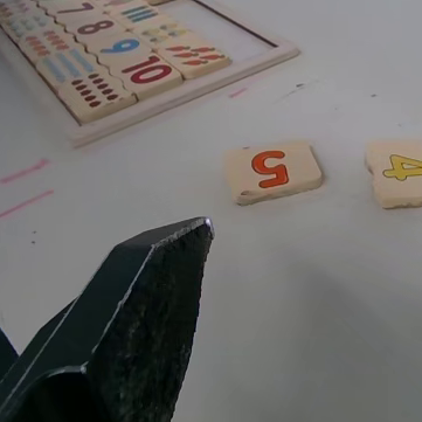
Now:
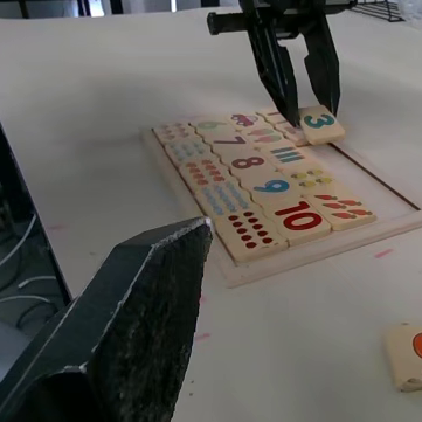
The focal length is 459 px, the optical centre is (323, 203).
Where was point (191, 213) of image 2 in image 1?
[32, 85]
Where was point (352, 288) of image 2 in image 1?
[201, 127]
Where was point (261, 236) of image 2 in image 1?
[105, 94]
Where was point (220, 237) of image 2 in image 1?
[63, 102]
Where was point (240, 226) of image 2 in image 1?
[83, 88]
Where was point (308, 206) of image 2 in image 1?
[158, 59]
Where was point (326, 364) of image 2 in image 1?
[169, 195]
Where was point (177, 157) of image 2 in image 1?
[15, 33]
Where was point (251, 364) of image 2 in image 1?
[95, 208]
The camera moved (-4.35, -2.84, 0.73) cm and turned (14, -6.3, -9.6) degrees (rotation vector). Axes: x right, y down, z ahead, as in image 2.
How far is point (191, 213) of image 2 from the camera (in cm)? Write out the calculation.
Match in image 1: (32, 85)
Lens distortion: too large to triangulate
Estimated depth ≈ 25.3 cm
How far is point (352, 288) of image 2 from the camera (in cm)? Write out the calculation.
Match in image 1: (201, 127)
Lens distortion: small
Corrected for the turn = (201, 127) rotated by (-14, 6.3, 9.6) degrees = (260, 225)
Parallax in x = 260 - 352 = -92 px
Pixels from centre = 260 - 323 = -63 px
Depth = (focal length * move right - pixels from centre * move ahead) / parallax = (459 * (-4.35) - (-63) * 0.73) / (-92) = (-1996.65 - (-45.99)) / (-92) = -1950.66 / (-92) = 21.2 cm
